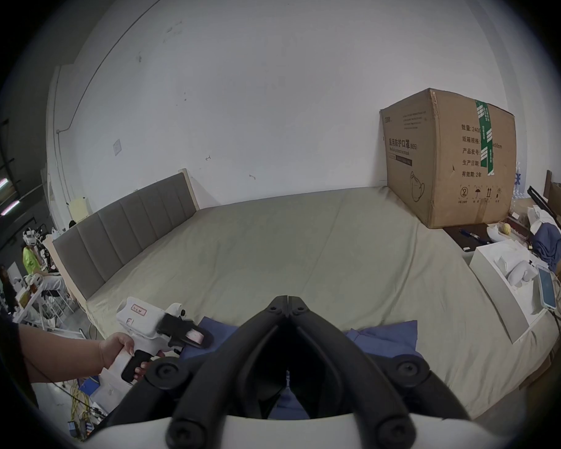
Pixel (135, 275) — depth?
That's 61.5 centimetres.
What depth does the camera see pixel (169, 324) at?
22.4 centimetres.
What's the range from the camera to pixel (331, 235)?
Roughly 60.3 centimetres from the viewpoint.
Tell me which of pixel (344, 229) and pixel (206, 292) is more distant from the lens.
It would be pixel (344, 229).
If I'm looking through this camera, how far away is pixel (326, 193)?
It's roughly 104.1 centimetres from the lens.
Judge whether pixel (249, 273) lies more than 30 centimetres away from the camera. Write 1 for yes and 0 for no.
1
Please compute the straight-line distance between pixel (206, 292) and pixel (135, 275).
About 48.8 centimetres, straight-line.
